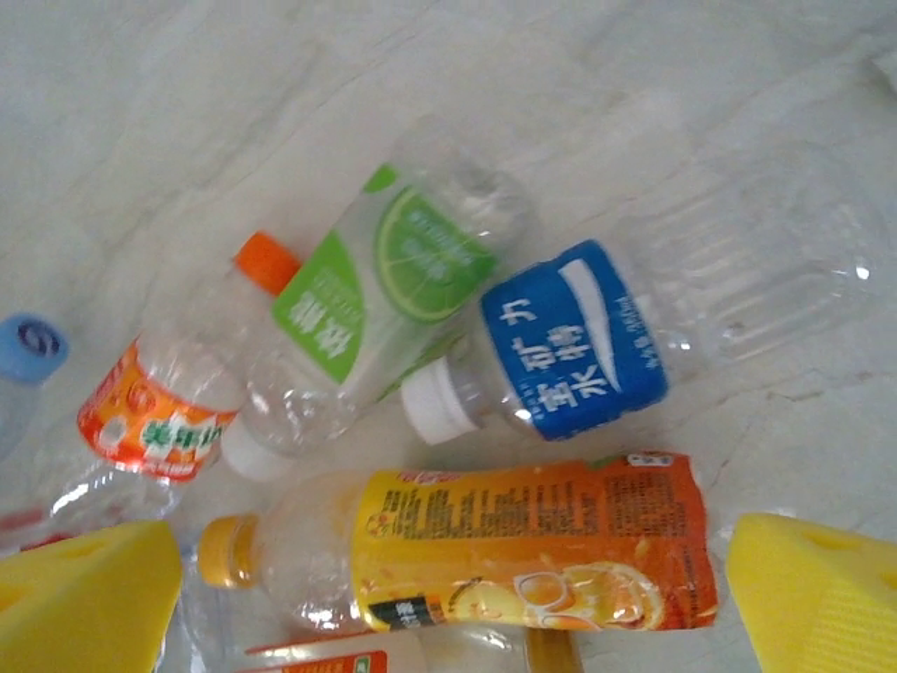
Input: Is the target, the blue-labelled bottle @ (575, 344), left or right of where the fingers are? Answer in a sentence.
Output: To bring the tool in line with the blue-labelled bottle @ (575, 344), nudge it right.
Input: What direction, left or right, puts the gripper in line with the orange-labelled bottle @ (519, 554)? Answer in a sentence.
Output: Relative to the end effector, the orange-labelled bottle @ (519, 554) falls on the right.
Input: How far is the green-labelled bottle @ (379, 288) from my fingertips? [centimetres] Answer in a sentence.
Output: From the fingertips, the distance to the green-labelled bottle @ (379, 288) comes to 11.7 centimetres.
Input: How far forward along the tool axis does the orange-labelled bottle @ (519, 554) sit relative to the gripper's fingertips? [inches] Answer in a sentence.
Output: For the fingertips to be even with the orange-labelled bottle @ (519, 554), the arm must advance 2.6 inches.
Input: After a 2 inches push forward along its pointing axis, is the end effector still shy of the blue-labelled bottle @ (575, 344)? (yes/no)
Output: Yes
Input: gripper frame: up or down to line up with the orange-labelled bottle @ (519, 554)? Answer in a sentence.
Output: To aim directly at the orange-labelled bottle @ (519, 554), the end effector must shift, in its own frame, down.
